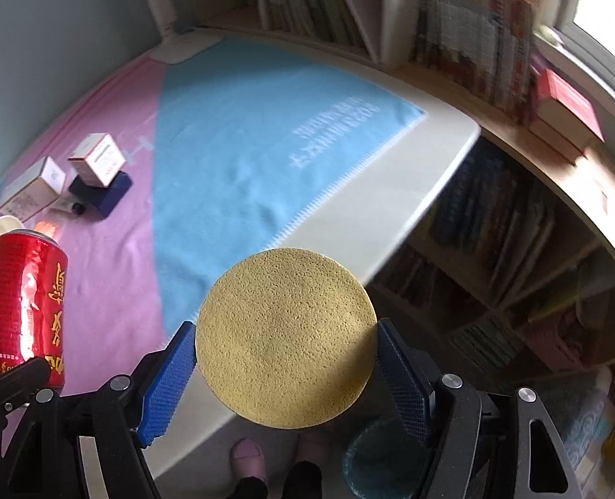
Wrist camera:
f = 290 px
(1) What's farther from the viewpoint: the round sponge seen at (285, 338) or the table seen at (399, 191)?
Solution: The table.
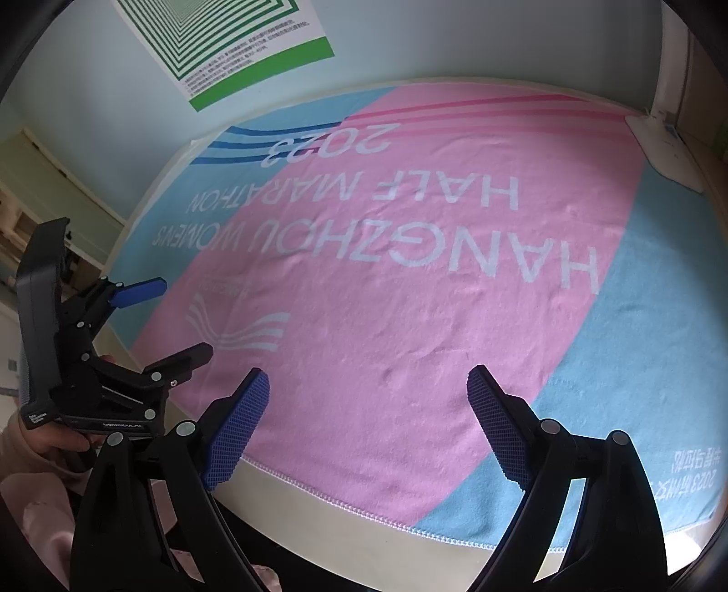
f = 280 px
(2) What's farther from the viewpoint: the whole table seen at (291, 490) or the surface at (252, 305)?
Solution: The surface at (252, 305).
